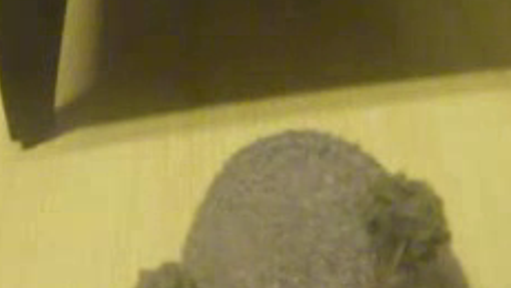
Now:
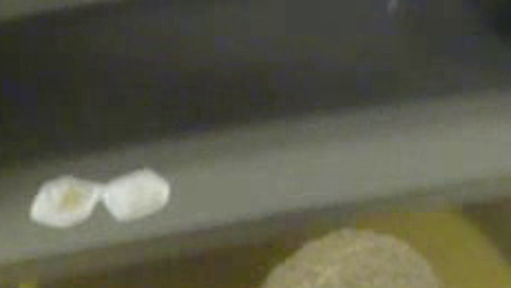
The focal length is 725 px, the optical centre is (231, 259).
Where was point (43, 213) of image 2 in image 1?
out of view
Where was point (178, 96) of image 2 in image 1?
out of view
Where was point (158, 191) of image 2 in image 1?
out of view
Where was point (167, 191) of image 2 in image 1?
out of view
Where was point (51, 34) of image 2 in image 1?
out of view
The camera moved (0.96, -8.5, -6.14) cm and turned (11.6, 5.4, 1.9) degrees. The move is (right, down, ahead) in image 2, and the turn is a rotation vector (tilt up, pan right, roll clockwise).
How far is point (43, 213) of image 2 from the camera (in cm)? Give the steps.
Same point in image 1: out of view, so can't triangulate
Depth ≈ 29.9 cm
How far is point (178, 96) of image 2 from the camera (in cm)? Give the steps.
Same point in image 1: out of view, so can't triangulate
Depth ≈ 37.9 cm
